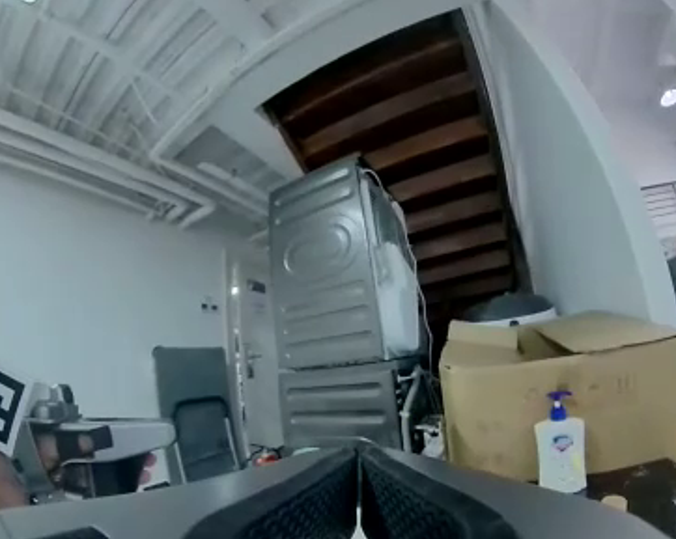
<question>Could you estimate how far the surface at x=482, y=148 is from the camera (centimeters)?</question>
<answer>roughly 169.0 cm</answer>
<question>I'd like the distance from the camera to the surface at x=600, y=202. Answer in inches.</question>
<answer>roughly 27.2 in</answer>
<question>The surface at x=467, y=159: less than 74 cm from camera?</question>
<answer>no</answer>
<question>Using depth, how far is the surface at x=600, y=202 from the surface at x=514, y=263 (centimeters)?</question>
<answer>roughly 150.0 cm</answer>
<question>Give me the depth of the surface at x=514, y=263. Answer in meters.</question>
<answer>roughly 2.054 m</answer>
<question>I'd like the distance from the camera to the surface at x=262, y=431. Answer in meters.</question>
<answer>roughly 2.383 m</answer>
